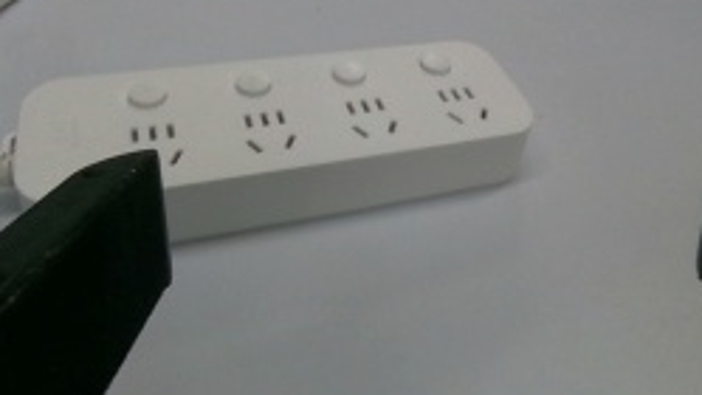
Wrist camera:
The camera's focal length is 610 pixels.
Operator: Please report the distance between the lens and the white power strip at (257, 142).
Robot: It's 23.1 centimetres away.
